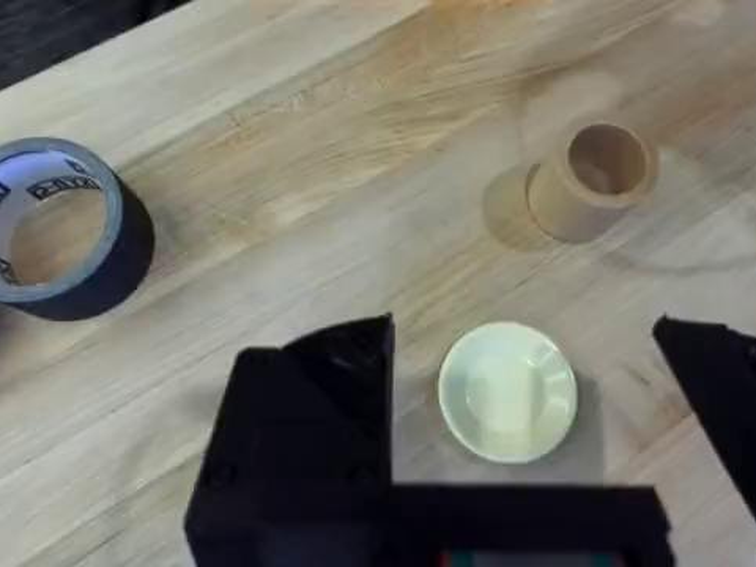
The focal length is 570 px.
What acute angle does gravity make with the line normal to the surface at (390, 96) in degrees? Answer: 0
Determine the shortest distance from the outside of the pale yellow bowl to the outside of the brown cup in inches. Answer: 2.3
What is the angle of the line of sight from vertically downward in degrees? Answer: 15
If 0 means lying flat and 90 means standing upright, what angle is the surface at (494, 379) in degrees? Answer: 2
